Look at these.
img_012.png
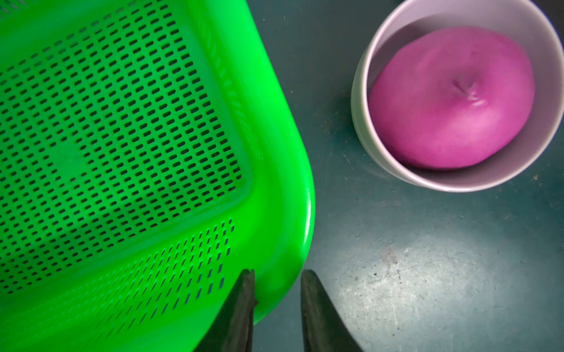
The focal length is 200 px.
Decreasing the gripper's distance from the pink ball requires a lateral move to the right.
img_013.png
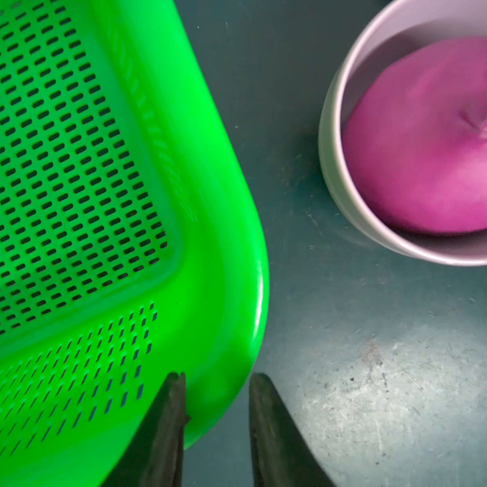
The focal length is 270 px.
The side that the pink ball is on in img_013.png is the right.
